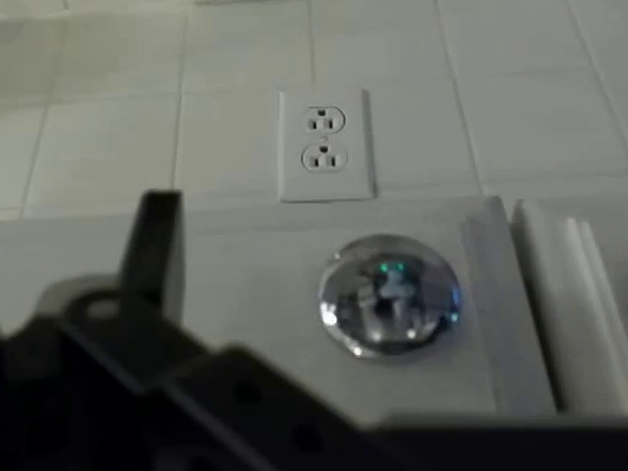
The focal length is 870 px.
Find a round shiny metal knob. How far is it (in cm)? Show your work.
Position in the image: (388, 289)
Opposite edges: (319, 296), (459, 296)
Size in the image = 459 - 319 = 140 px
Real size: about 3.1 cm
Depth = focal length * real size / size in the image = 870 * 3.1 / 140 = 19.3 cm
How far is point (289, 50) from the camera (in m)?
0.750
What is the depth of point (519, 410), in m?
0.183
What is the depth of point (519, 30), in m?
0.742
